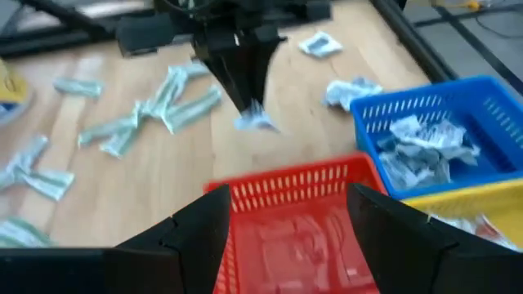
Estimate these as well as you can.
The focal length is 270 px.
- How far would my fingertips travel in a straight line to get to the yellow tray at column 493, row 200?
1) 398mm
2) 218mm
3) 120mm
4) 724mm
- 2
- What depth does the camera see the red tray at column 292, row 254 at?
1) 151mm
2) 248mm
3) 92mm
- 2
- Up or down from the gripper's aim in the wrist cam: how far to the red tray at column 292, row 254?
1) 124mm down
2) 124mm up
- 1
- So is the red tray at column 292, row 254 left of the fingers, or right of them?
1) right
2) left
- 1
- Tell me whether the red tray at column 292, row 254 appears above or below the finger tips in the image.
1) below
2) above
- 1
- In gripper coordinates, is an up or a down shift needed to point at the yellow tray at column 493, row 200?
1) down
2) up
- 1
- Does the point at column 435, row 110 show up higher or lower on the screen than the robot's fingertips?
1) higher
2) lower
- 1
